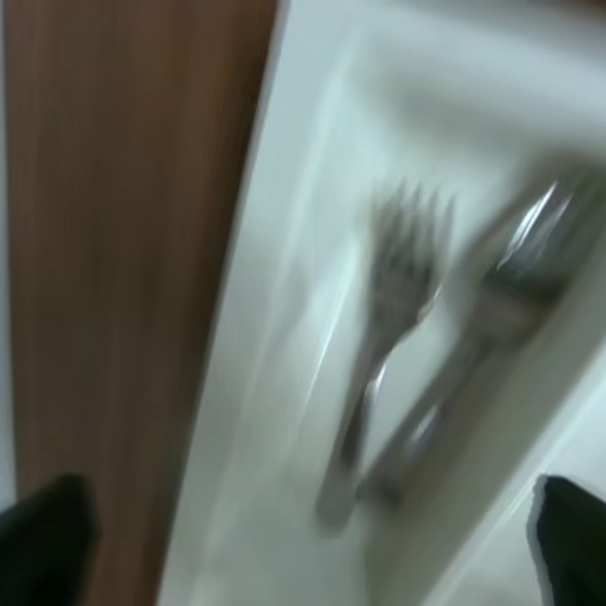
A list of the two items meant to run from left to right was accidentally written right to left. Which item heads that mistaken list, the metal fork at (409,226) or the utensil at (556,217)?
the utensil
In the camera image, which way should you not move to go from the utensil at (556,217) toward the metal fork at (409,226), right or left?
right
